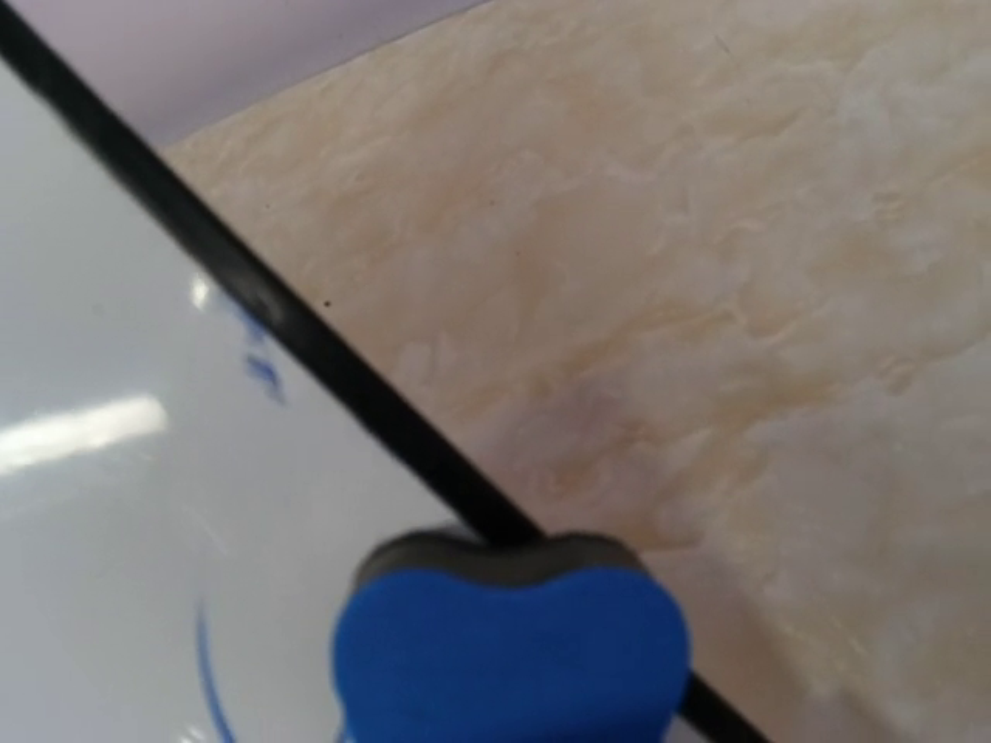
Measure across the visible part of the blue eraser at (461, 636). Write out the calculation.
Physical size ~ 3.9 cm
Opposite edges: (335, 636), (688, 636)
Size in the image = 688 - 335 = 353 px
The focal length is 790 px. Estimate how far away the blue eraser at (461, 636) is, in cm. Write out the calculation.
Distance from the camera = focal length * physical size / size in the image = 790 * 3.9 / 353 = 8.7 cm
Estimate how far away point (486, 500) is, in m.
0.099
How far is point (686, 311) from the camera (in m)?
0.201
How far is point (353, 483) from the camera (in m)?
0.100
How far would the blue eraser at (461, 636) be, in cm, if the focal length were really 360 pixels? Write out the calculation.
Distance from the camera = focal length * physical size / size in the image = 360 * 3.9 / 353 = 4.0 cm
